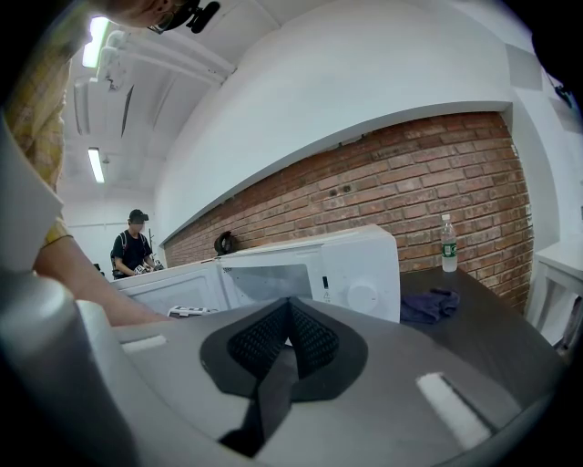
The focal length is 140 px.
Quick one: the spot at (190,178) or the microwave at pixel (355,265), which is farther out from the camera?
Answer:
The spot at (190,178).
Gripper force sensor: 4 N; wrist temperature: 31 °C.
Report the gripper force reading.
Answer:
The gripper force reading is 4 N.
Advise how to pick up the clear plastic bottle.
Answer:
Grip its sides gently, keeping it upright.
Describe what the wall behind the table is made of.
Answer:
The wall has a section of exposed reddish-brown brick beneath a white painted area.
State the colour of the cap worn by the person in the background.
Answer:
The cap is black.
